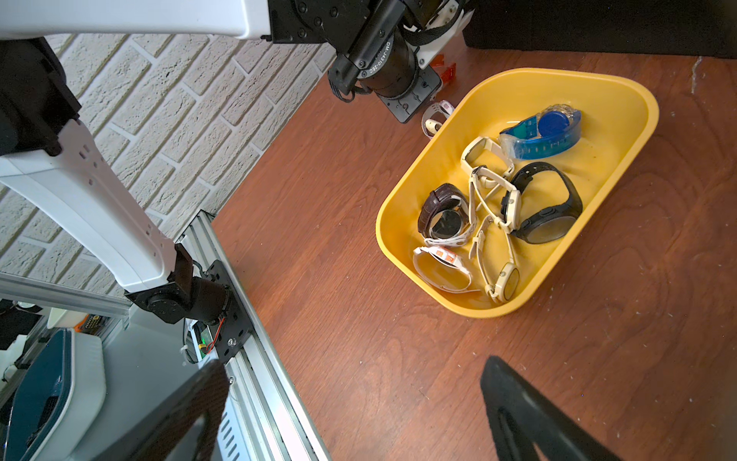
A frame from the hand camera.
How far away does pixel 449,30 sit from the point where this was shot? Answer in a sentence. That's 29.5 cm.
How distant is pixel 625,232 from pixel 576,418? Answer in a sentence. They're about 15.4 cm apart.
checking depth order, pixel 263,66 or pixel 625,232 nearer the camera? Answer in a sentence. Pixel 625,232 sits closer.
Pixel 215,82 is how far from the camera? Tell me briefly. 57.7 cm.
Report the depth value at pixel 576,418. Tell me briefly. 20.0 cm from the camera.
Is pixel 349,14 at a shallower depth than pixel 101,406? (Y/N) Y
